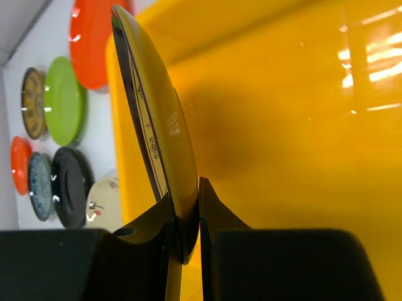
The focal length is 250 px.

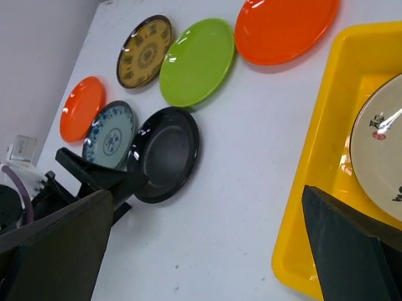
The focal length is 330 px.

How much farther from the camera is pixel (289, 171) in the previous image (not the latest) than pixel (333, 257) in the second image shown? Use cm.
7.5
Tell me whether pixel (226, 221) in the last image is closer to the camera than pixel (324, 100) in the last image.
nope
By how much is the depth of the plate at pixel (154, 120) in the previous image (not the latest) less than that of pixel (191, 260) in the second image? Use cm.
32.7
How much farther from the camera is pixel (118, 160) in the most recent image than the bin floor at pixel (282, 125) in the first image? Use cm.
40.0
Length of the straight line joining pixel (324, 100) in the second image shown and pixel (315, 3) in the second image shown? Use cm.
17.7
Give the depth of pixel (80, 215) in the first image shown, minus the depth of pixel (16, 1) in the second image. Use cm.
-36.6
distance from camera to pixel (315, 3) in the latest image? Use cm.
40.7
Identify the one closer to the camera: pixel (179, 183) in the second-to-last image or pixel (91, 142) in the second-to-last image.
pixel (179, 183) in the second-to-last image
